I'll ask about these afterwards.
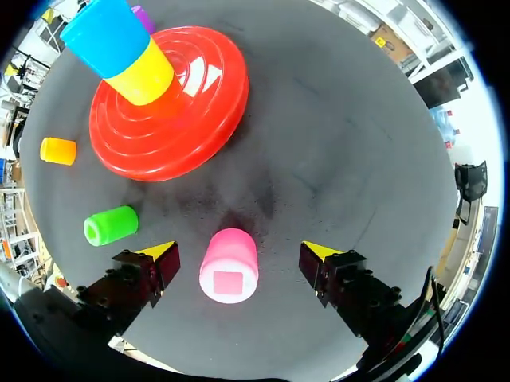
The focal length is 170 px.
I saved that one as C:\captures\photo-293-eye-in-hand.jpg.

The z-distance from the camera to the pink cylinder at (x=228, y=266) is 8 centimetres.
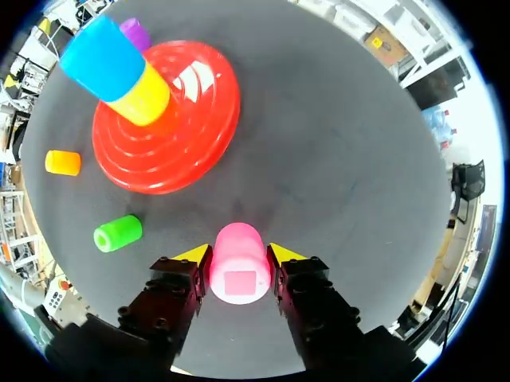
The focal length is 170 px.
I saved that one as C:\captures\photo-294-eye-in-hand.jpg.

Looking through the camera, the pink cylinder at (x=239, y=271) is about 8 centimetres away.
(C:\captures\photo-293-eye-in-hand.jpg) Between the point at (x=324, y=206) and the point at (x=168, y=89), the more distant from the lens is the point at (x=324, y=206).
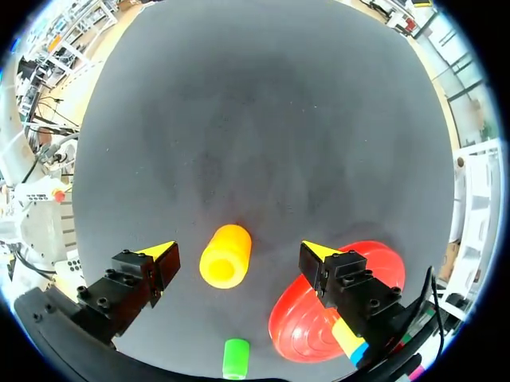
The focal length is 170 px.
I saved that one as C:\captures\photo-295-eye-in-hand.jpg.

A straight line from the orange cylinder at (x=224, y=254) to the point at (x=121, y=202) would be 14 centimetres long.
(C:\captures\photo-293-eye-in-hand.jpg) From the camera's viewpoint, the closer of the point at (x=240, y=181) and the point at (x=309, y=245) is the point at (x=309, y=245).
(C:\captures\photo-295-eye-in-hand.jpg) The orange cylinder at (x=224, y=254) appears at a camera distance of 8 centimetres.
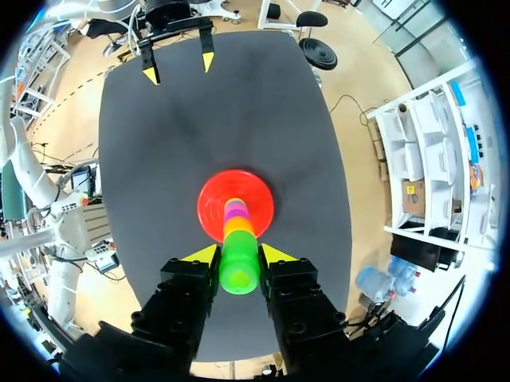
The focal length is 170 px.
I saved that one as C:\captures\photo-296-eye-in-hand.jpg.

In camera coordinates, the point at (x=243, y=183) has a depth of 36 centimetres.
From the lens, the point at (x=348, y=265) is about 40 centimetres away.
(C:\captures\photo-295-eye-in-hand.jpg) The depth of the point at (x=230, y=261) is 8 centimetres.
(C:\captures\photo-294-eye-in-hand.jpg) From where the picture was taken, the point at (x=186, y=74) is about 12 centimetres away.
